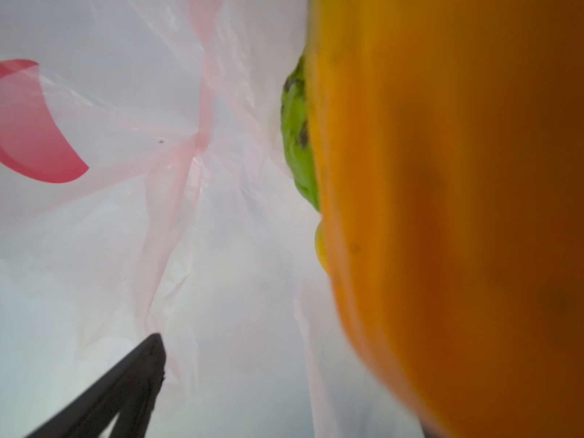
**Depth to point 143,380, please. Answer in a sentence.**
The estimated depth of point 143,380 from the camera is 3.2 inches.

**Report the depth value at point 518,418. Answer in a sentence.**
The distance from the camera to point 518,418 is 3.1 inches.

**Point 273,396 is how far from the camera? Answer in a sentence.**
The picture puts point 273,396 at a depth of 8.0 inches.

